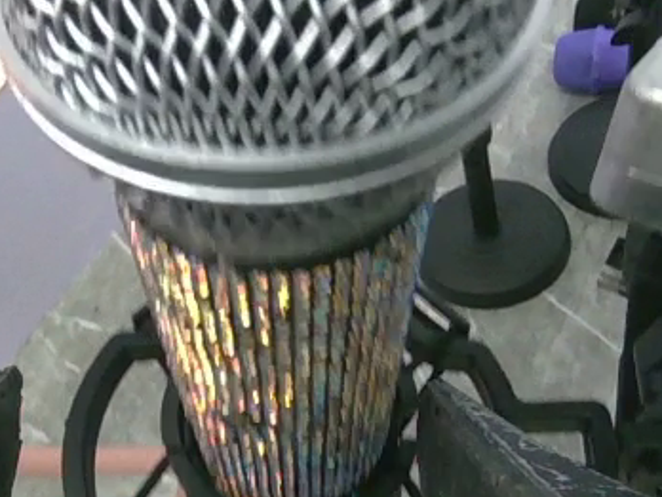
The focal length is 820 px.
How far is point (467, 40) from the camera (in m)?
0.077
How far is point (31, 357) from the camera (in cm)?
68.1
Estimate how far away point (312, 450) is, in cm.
13.6
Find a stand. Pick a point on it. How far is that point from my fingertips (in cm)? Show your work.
Where the fingertips would meet: at (217, 395), depth ≈ 14.9 cm
Stand: at (497, 256), depth ≈ 57.3 cm
Forward = object depth − fingertip depth = 57.3 − 14.9 = 42.4 cm
Right of the fingertips ≈ 17.8 cm
Down from the fingertips ≈ -4.7 cm
Total distance = √(forward² + right² + down²) = √(42.4² + 17.8² + (-4.7)²) = 46.2 cm
